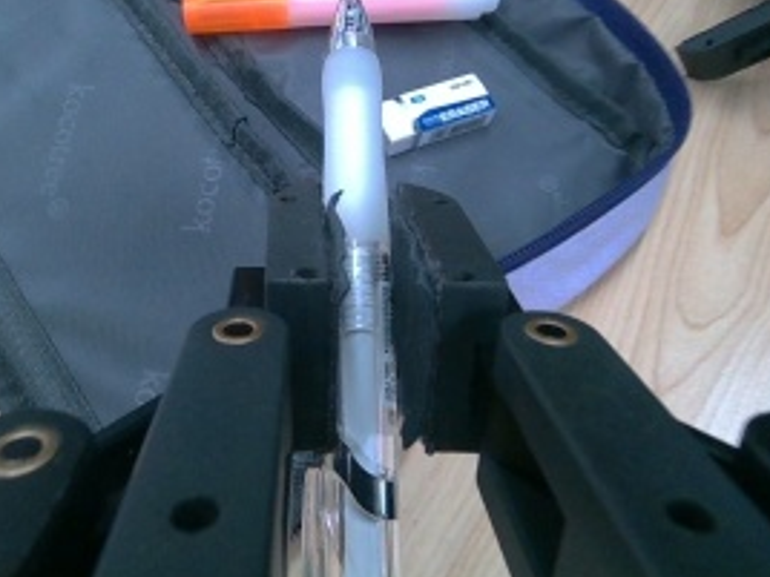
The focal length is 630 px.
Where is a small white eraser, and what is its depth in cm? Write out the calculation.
Location: (446, 110)
Edge pixels: (428, 86), (444, 138)
Span in pixels = √((444 − 428)² + (138 − 86)²) = 54 px
True span ≈ 2.0 cm
Depth = focal length × true span ÷ span in pixels = 630 × 2.0 ÷ 54 = 23.3 cm
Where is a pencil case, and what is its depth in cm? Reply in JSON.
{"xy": [87, 139], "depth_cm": 19.3}
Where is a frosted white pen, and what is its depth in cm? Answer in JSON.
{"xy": [354, 159], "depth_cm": 11.2}
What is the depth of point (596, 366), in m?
0.07
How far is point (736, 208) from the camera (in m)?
0.23
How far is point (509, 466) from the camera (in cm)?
7.6
